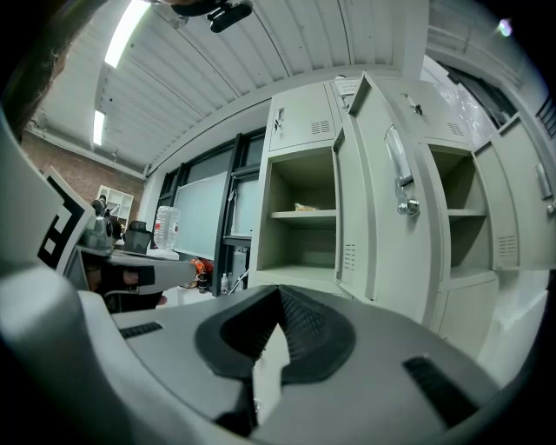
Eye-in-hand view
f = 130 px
the point at (300, 140) vs the point at (335, 177) closest ... The point at (335, 177)
camera-to-point at (181, 255) distance ... 1.96 m
nearer to lens (the point at (226, 201) / the point at (268, 223)) ... The point at (268, 223)
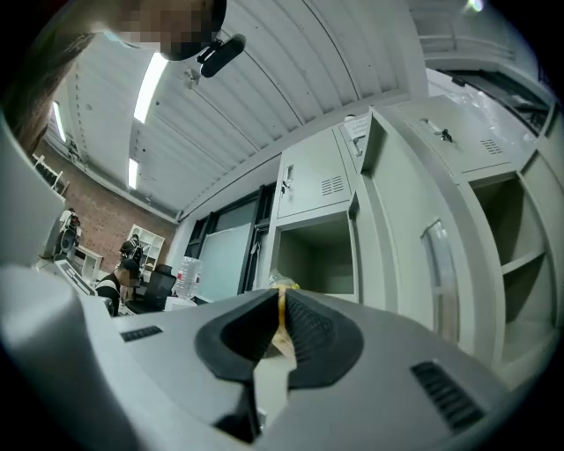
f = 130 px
the point at (189, 203) vs the point at (248, 218) closest ... The point at (248, 218)
camera-to-point at (229, 149) distance ... 1.80 m
nearer to lens (the point at (179, 158) / the point at (334, 104)) ... The point at (334, 104)
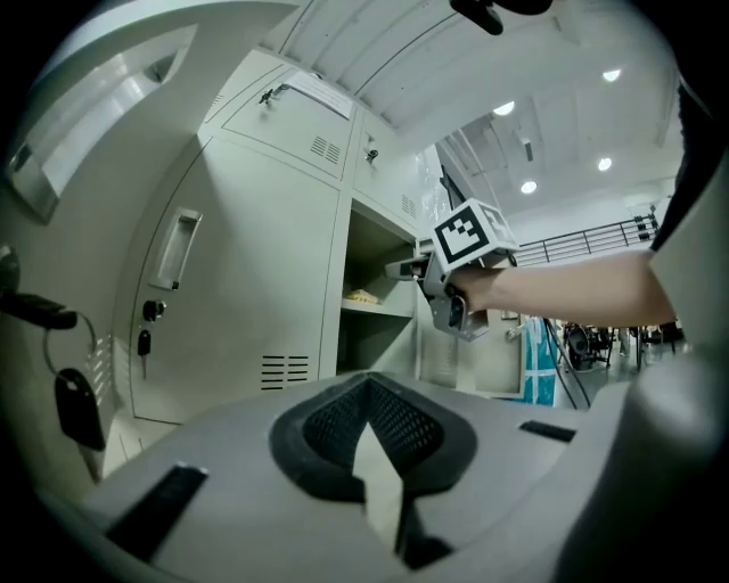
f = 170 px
the point at (378, 289) vs the point at (504, 183) closest ... The point at (378, 289)
camera-to-point at (392, 407) distance ... 0.08 m
nearer to lens (the point at (459, 403) / the point at (401, 263)) ... The point at (459, 403)
